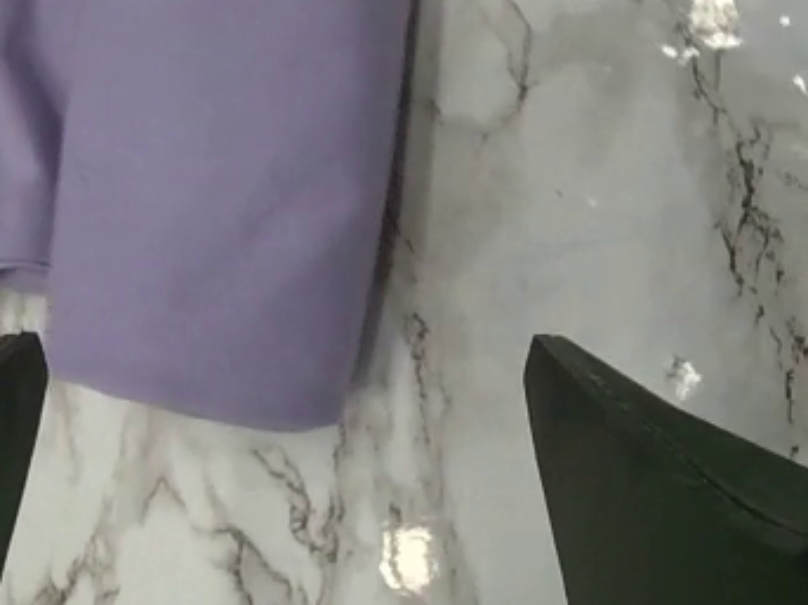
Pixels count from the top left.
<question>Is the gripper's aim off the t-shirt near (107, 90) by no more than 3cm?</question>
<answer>no</answer>
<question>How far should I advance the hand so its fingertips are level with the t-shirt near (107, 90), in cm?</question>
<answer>8.7</answer>
